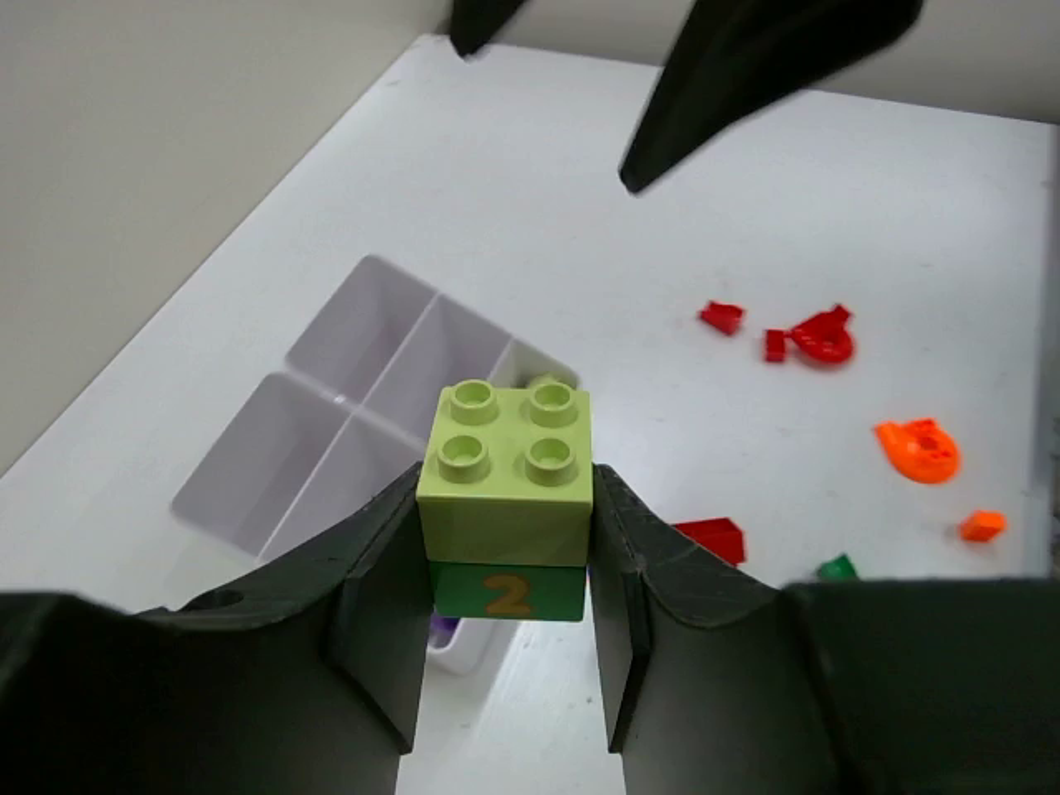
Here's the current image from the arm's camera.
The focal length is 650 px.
Does the lime green brick at pixel (505, 472) measure less than 75 mm in width? (Y/N)
Y

To be placed on the dark green brick at pixel (507, 593), does the lime green brick at pixel (505, 472) have to go down or up in the frame?
down

